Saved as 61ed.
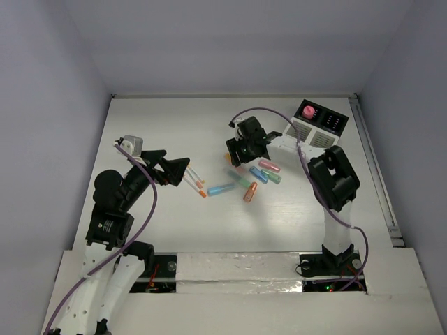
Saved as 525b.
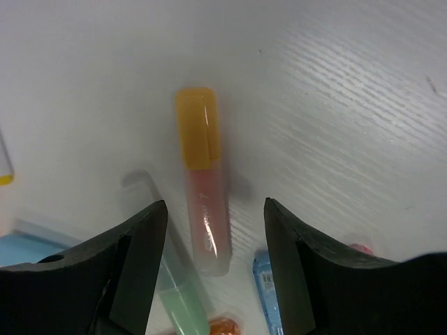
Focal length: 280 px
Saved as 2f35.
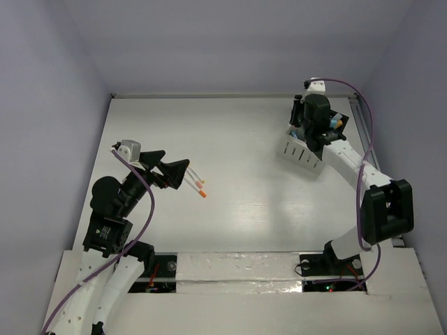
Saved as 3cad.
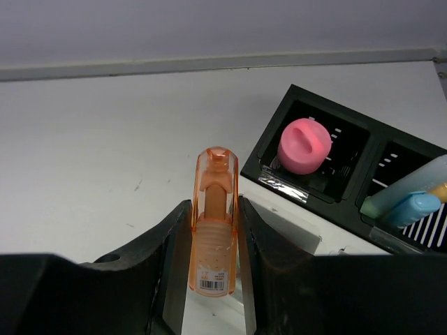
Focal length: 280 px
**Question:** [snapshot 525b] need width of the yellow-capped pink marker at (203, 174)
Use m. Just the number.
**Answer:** 0.023

